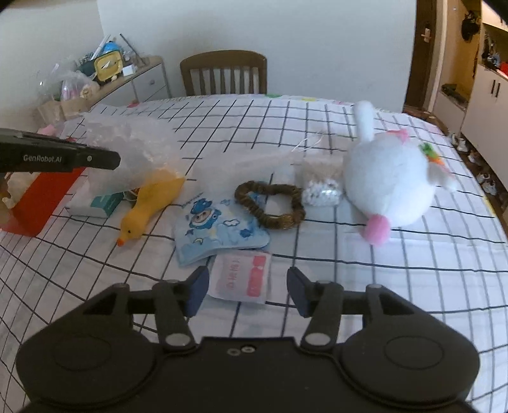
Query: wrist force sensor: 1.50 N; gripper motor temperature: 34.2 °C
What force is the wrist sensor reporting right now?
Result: The wrist force sensor reads 1.50 N.
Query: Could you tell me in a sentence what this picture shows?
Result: A black gripper reaches over a table holding a fluffy white plush toy, a yellow duck-like toy, a brown ring, small packets and some clear plastic.
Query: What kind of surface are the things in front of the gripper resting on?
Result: They are on a table covered with a white cloth that has a dark grid pattern.
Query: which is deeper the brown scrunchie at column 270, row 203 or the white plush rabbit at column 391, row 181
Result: brown scrunchie
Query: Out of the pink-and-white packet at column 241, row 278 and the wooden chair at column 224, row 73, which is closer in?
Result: pink-and-white packet
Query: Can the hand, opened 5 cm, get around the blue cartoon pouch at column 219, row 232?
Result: no
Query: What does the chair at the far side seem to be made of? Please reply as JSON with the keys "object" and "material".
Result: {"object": "chair", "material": "wood"}
